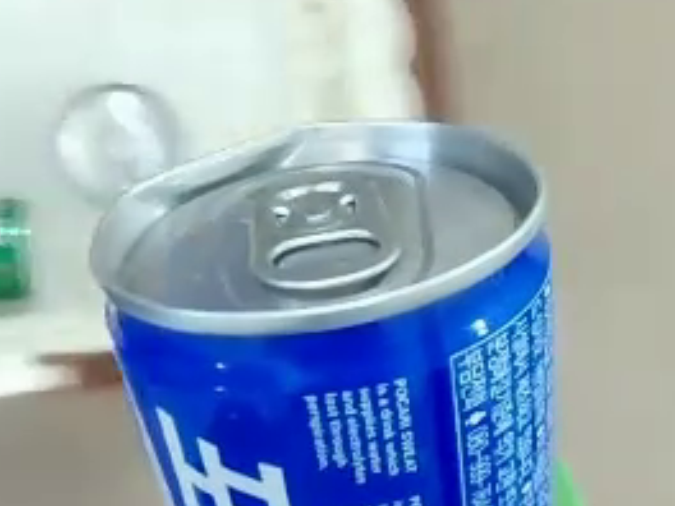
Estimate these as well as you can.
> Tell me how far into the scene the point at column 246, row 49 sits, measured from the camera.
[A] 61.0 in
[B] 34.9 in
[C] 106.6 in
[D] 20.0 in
D
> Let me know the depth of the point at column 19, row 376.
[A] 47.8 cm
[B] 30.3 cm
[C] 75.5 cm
B
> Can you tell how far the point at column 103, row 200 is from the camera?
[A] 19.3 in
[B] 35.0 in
A
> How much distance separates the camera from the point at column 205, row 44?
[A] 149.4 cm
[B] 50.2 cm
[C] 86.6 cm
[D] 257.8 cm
B
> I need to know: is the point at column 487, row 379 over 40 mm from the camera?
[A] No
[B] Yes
B
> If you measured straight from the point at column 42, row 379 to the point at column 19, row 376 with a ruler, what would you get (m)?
0.008 m
